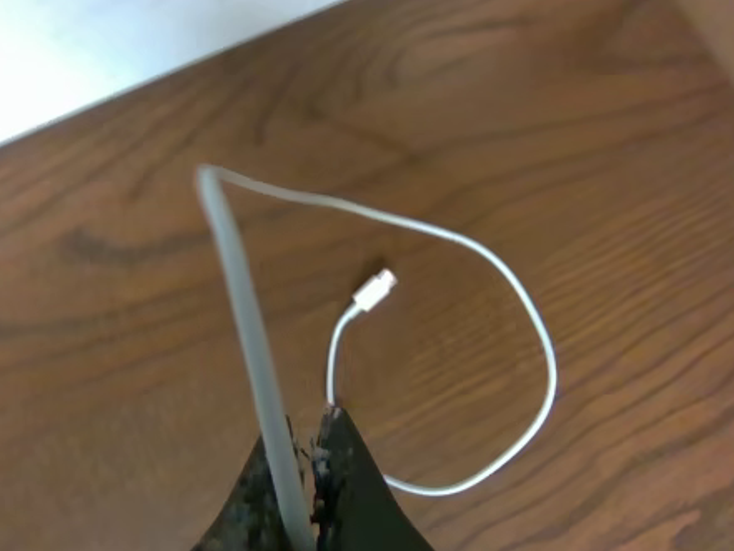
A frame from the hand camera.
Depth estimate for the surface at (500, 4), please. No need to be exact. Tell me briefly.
34 cm from the camera.

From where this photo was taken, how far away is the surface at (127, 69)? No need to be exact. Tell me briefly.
Around 28 cm.

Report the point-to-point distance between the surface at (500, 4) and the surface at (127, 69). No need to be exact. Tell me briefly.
I'd say 23 cm.

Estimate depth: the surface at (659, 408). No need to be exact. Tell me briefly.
31 cm.

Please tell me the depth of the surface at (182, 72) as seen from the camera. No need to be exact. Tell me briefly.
Estimated at 30 cm.

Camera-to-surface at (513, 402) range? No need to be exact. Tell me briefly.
The camera is 30 cm from the surface at (513, 402).

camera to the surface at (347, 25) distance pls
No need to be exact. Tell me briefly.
The camera is 32 cm from the surface at (347, 25).

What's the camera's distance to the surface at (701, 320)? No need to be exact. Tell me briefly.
32 cm from the camera.

